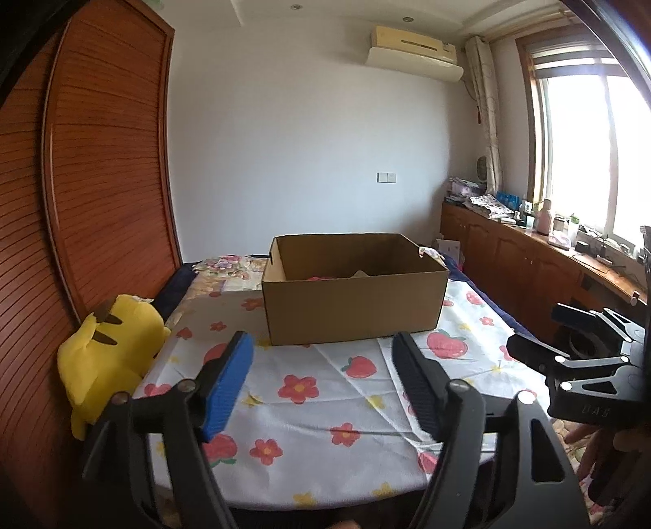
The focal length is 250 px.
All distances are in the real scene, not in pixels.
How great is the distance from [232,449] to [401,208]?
84.96 inches

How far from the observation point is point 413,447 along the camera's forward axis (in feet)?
0.71

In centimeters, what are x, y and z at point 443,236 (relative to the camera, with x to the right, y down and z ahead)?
(111.6, -31.2, 213.1)

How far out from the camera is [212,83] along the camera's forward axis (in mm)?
1470

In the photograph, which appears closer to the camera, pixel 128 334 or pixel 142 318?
pixel 128 334

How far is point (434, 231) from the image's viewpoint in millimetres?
2191

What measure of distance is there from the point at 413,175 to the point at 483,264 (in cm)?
95.4

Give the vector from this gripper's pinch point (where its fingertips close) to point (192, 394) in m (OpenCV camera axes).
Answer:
(-0.043, 0.007, -0.063)

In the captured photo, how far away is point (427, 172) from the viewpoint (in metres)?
1.96

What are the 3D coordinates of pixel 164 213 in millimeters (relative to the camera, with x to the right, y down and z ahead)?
(-731, -257, 963)

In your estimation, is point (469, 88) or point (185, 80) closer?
point (185, 80)

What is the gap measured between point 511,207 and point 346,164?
1.37 metres

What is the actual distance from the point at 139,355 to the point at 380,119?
7.001 feet

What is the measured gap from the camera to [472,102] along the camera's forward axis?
1.67 m

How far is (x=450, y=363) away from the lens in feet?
1.11

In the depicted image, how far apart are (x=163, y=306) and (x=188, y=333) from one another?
1.750 feet

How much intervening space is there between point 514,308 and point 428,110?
5.684 feet

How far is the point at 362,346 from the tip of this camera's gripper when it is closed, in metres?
0.28

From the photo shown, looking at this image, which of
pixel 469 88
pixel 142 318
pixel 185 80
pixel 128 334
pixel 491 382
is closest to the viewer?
pixel 491 382

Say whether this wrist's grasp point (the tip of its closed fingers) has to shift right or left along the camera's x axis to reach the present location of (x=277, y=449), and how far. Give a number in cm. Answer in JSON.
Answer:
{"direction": "left", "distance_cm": 5.1}

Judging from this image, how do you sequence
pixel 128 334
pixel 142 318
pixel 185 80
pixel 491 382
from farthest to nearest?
pixel 185 80 > pixel 142 318 > pixel 128 334 > pixel 491 382

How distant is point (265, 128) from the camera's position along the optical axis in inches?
67.26

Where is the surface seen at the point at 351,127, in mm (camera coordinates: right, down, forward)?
(224, -1133, 1768)

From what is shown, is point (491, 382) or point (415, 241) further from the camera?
point (415, 241)

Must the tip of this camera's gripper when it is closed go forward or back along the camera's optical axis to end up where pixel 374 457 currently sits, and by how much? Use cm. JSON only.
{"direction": "forward", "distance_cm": 8.0}

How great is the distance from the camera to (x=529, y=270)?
3.693 feet

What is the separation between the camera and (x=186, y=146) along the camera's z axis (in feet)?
5.49
